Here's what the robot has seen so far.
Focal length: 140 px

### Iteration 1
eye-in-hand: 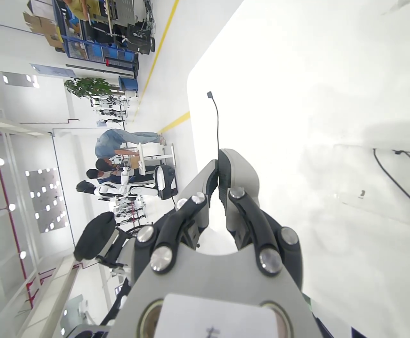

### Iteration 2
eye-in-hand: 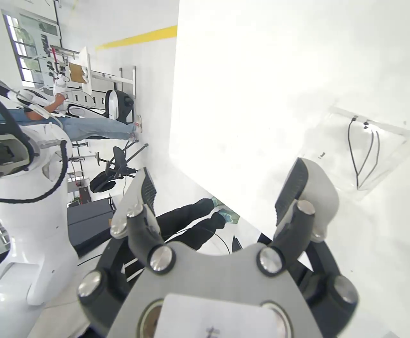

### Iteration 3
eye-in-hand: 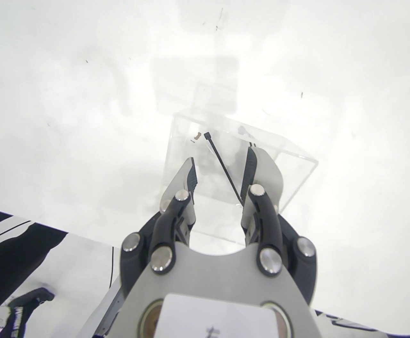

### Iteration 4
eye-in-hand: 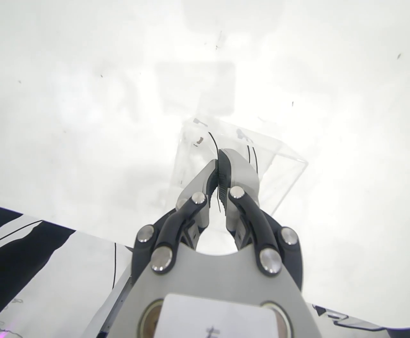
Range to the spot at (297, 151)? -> The spot at (297, 151) sits about 0.14 metres away.
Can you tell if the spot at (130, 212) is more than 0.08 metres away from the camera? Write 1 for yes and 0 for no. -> 1
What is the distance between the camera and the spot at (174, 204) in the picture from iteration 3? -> Looks like 0.08 metres.
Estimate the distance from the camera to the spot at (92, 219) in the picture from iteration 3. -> Somewhere near 0.19 metres.
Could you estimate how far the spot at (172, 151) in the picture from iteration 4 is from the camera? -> Roughly 0.15 metres.
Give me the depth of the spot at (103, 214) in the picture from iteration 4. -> About 0.20 metres from the camera.
